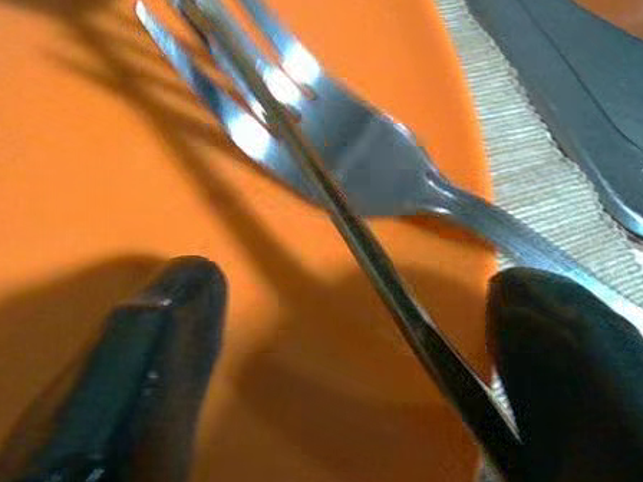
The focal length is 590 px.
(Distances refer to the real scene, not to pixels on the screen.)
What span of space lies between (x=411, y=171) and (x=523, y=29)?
0.092m

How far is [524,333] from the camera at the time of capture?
0.085 meters

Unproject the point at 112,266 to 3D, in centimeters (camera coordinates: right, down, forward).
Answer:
(-3.9, 0.5, 10.8)

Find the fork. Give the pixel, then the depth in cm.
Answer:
(345,152), 12.6 cm

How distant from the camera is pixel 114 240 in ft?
0.363

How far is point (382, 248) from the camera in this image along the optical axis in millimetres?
111

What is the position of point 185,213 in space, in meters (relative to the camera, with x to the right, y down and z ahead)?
(-0.027, -0.006, 0.117)

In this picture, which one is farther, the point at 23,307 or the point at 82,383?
the point at 23,307

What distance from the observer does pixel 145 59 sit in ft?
0.430

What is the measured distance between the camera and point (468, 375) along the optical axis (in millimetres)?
95

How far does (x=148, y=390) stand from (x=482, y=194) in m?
0.087

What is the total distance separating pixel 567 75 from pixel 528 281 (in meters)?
0.113

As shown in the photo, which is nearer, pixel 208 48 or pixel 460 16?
pixel 208 48

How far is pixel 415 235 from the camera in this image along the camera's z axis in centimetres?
12.2

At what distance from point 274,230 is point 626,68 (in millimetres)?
141

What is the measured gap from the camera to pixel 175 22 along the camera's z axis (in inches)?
5.34

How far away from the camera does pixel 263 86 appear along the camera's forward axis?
0.417 feet

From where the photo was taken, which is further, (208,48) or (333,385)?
(208,48)
